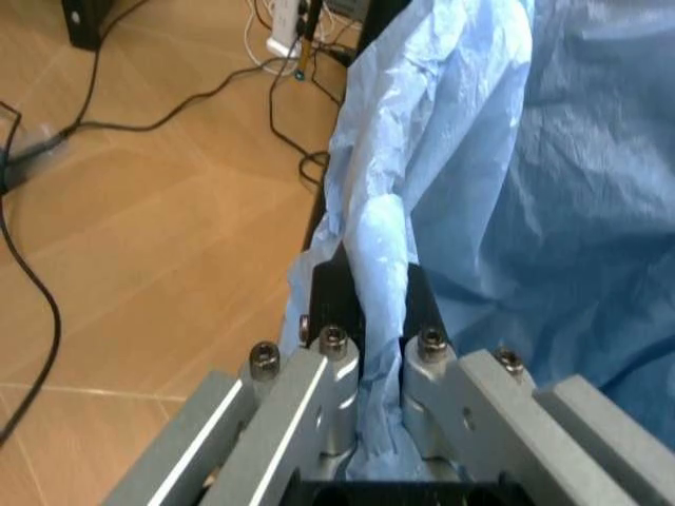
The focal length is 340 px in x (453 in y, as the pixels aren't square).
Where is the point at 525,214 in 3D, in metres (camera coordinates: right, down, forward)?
(0.097, -0.016, 0.175)

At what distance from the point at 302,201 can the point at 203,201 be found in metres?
0.21

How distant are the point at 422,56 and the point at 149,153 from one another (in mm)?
753

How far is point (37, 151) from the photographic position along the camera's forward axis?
639 millimetres

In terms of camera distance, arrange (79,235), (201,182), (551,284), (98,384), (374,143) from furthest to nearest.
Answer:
(201,182) → (79,235) → (98,384) → (551,284) → (374,143)

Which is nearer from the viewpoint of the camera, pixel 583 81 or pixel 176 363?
pixel 583 81

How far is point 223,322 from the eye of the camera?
1.900ft

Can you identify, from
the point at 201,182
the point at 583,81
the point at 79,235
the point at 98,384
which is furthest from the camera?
the point at 201,182

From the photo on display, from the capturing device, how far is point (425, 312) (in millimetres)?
98

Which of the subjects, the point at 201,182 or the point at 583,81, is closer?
the point at 583,81

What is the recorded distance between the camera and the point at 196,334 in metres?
0.56

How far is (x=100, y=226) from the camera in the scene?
607 millimetres

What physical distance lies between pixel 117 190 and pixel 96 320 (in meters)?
0.22

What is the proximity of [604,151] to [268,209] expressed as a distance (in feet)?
2.09

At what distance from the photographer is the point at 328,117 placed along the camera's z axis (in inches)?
38.05

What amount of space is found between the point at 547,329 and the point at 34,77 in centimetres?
101.8

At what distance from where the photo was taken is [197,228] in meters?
0.66

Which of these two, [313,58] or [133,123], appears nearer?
[133,123]

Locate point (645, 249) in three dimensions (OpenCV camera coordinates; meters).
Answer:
(0.147, -0.002, 0.163)

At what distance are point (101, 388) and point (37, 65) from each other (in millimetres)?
648

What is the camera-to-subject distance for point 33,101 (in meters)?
0.71

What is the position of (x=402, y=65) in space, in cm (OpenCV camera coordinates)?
(2.2, -4.7, 11.3)

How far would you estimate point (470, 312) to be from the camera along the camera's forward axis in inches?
7.70
